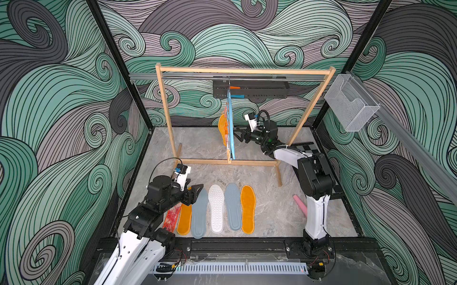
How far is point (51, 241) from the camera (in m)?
0.56
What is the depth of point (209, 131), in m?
1.21
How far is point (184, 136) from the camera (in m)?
1.19
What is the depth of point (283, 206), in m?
0.88
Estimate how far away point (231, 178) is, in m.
0.97
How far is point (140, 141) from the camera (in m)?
1.16
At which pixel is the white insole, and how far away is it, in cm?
(216, 197), 89.7 cm
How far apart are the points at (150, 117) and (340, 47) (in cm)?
118.9
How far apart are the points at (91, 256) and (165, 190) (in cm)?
53.4
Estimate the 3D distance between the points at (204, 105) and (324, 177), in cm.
82.9
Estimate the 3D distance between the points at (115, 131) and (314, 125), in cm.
125.9
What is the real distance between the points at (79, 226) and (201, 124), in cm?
84.5
